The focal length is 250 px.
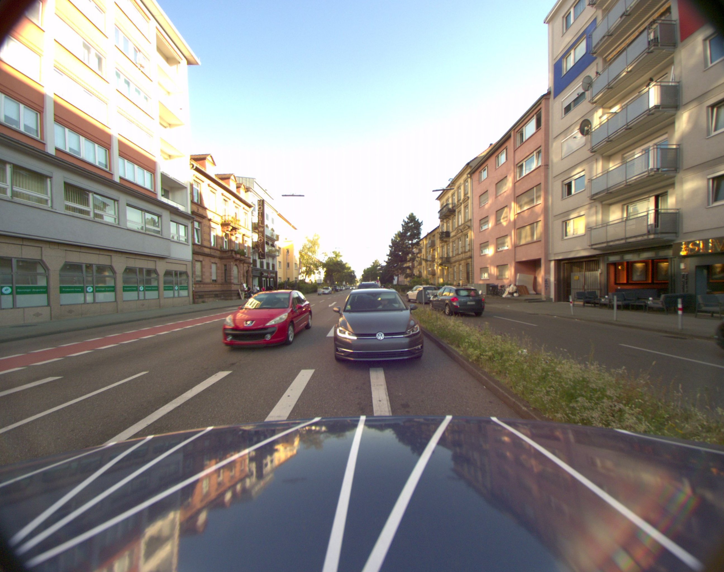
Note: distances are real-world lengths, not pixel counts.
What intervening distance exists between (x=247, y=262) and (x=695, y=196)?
1482 inches

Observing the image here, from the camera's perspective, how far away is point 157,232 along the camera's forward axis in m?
19.5

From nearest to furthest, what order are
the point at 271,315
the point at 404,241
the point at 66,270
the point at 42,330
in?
1. the point at 271,315
2. the point at 42,330
3. the point at 66,270
4. the point at 404,241

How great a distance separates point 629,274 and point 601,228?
3124 millimetres

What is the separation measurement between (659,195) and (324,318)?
57.9 ft

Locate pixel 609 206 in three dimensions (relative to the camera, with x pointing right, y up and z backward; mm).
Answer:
(14395, 4783, -14859)

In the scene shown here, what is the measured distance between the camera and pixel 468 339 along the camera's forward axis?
597 cm

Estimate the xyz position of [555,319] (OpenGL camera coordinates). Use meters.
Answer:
(9.33, -1.48, -12.35)

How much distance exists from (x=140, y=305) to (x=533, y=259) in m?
29.8

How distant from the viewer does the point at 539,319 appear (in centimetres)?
1221

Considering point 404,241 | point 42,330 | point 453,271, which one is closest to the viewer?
point 42,330

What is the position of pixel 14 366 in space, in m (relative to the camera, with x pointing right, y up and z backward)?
(-8.56, -1.89, -6.24)

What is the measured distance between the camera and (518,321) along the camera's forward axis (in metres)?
11.4

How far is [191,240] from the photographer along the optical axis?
23.5 meters

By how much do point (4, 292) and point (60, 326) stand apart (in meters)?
2.40

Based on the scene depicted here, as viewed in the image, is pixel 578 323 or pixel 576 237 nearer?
pixel 578 323

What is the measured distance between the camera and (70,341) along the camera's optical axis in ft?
30.1

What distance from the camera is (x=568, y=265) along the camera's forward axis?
60.4ft

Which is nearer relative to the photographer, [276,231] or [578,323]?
[578,323]

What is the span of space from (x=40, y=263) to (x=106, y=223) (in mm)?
4021

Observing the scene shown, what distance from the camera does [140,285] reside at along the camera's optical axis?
1860 centimetres

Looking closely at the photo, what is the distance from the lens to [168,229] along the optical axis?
20034 millimetres
